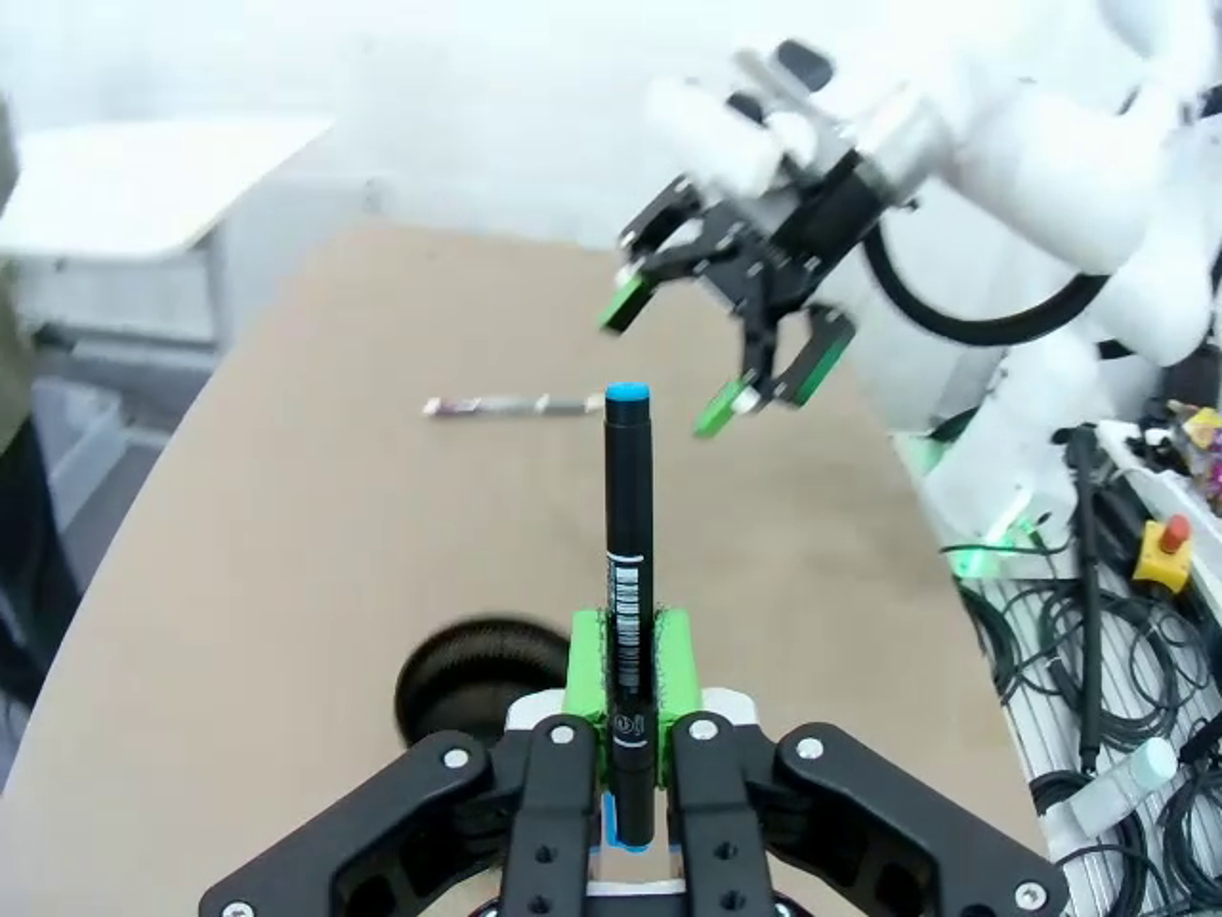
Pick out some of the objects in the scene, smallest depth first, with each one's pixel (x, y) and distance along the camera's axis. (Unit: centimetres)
1. white plastic bottle: [1096, 809]; 39.9 cm
2. silver pen: [495, 405]; 51.5 cm
3. white table: [151, 190]; 74.2 cm

